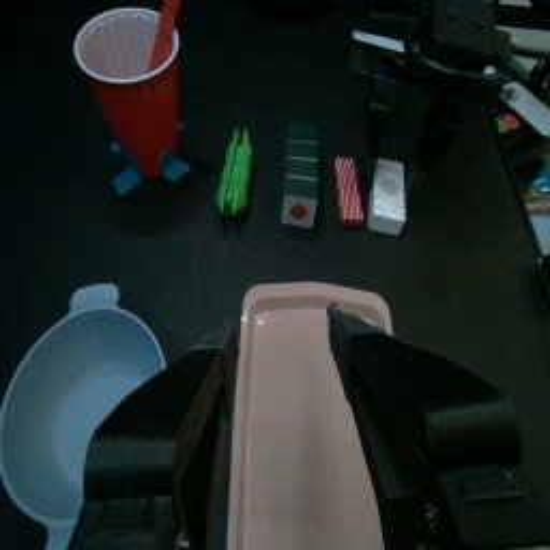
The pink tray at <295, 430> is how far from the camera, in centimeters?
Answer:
Seen from the camera, the pink tray at <295, 430> lies at a depth of 28.2 cm.
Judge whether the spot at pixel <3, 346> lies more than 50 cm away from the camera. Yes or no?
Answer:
No
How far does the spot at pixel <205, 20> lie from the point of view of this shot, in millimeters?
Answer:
From the viewpoint of this photo, the spot at pixel <205, 20> is 507 mm away.
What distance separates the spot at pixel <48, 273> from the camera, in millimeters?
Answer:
The distance between the lens and the spot at pixel <48, 273> is 322 mm.
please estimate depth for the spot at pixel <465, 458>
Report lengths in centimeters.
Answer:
Along the camera's viewing axis, the spot at pixel <465, 458> is 7.2 cm out.
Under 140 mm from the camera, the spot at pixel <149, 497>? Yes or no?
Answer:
Yes
